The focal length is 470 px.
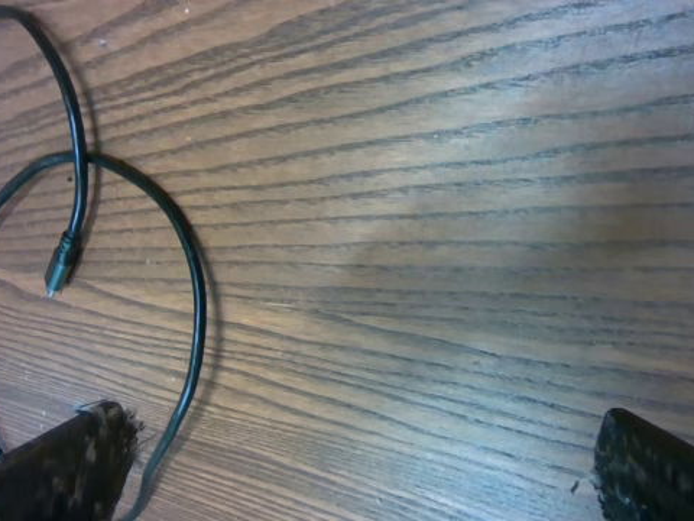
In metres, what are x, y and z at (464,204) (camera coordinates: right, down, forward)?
(0.037, -0.018, 0.146)

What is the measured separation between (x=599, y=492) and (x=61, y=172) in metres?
0.26

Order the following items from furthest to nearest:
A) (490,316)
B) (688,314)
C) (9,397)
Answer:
(9,397)
(490,316)
(688,314)

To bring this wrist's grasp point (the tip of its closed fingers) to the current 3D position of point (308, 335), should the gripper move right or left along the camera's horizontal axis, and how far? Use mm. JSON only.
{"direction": "left", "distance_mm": 20}

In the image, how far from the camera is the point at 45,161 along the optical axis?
8.72 inches

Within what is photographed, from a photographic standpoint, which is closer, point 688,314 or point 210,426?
point 688,314

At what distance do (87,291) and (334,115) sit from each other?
0.16 m

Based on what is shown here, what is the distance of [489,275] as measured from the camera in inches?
5.84

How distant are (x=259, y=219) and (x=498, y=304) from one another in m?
0.09

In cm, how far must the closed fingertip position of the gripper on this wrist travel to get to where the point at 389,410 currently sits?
8.6

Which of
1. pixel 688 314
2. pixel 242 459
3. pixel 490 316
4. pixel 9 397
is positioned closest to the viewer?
pixel 688 314

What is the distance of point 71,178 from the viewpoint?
222 millimetres

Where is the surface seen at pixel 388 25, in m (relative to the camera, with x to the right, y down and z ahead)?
(0.013, -0.073, 0.144)

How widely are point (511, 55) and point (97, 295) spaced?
21.1cm

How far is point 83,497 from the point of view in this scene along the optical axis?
0.273 ft

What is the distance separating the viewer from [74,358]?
25.4 centimetres

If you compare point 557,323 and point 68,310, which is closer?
point 557,323

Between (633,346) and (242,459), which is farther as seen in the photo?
(242,459)

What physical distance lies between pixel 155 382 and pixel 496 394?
16.2 centimetres

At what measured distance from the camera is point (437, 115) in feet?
0.47

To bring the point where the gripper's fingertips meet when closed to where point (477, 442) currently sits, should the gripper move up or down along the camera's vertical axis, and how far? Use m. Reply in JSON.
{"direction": "down", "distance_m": 0.030}

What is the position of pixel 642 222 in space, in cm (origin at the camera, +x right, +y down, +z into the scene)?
(8.3, -1.1, 12.6)

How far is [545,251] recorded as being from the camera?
5.48 inches

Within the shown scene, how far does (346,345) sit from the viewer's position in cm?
17.8

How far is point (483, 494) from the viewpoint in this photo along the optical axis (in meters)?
0.17

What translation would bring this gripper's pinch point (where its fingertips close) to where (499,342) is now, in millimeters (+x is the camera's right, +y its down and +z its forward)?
(45, -8, 57)
